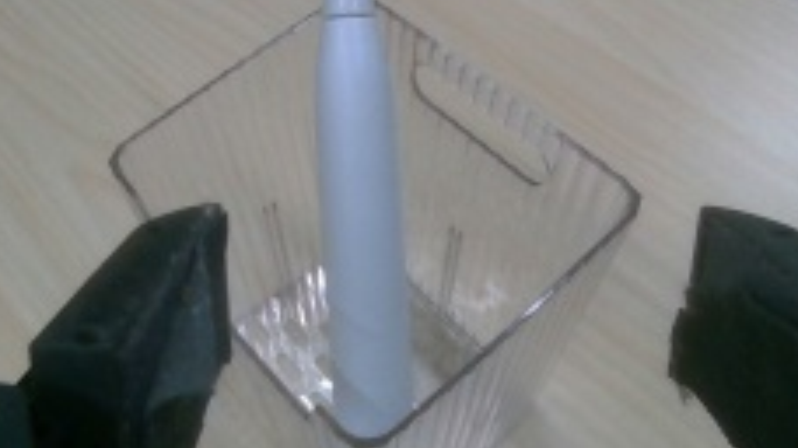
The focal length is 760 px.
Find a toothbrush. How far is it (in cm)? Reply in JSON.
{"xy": [358, 166], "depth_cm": 21.5}
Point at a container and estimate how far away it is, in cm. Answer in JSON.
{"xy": [523, 239], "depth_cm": 22.8}
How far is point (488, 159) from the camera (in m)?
0.22
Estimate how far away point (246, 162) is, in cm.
24.3
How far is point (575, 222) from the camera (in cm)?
20.4
